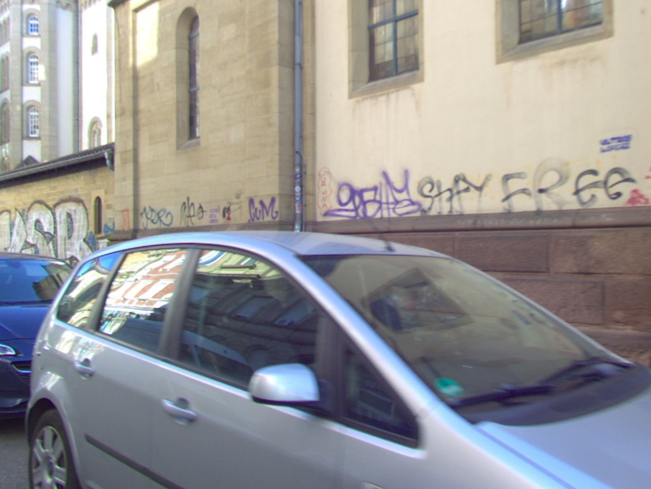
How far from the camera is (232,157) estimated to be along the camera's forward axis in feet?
31.8

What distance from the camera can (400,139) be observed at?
7733 millimetres

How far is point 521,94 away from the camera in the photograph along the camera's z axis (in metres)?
6.48

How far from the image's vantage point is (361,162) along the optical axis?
8.19 metres

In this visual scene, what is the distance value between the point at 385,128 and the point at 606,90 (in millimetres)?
2978

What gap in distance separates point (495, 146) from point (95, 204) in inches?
415

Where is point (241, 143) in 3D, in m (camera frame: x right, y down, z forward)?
(-1.35, -1.59, 9.50)

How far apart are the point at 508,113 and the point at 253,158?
4168 mm

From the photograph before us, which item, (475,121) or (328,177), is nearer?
(475,121)

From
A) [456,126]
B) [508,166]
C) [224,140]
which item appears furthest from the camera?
[224,140]

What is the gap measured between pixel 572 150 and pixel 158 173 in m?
7.98

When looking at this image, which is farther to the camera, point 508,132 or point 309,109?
point 309,109

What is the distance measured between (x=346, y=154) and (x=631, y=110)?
3941mm

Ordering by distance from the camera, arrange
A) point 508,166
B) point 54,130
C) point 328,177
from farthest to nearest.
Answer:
point 54,130
point 328,177
point 508,166

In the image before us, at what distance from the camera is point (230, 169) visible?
31.9 ft

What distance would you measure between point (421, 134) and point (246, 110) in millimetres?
3173

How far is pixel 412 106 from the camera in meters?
7.58

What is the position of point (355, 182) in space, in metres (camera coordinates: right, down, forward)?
(0.44, -0.86, 8.28)

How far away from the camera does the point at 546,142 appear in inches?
246

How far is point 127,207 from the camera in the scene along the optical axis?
39.6ft

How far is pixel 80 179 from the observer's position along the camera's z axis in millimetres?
14638

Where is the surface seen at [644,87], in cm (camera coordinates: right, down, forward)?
(319, -153, 554)
